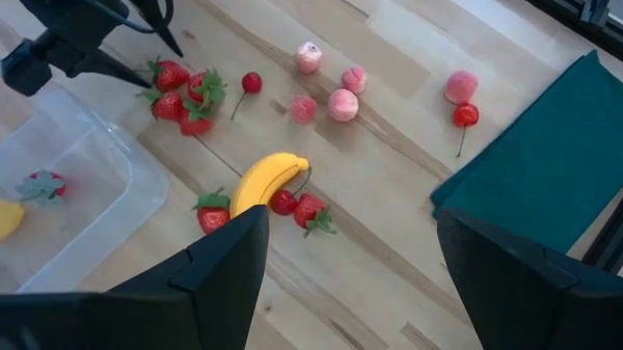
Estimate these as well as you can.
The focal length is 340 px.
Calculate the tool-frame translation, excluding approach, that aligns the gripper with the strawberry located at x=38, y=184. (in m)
The alignment correction needed for the strawberry located at x=38, y=184 in the gripper's frame is 0.328 metres to the left and 0.094 metres down.
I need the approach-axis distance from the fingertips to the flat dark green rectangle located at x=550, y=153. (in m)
About 0.225 metres along the axis.
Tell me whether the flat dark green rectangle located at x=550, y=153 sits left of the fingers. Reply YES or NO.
NO
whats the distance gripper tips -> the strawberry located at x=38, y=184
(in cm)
Estimated at 41.4 centimetres.
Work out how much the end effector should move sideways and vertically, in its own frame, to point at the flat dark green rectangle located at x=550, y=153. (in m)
Move 0.210 metres to the right and 0.055 metres down.
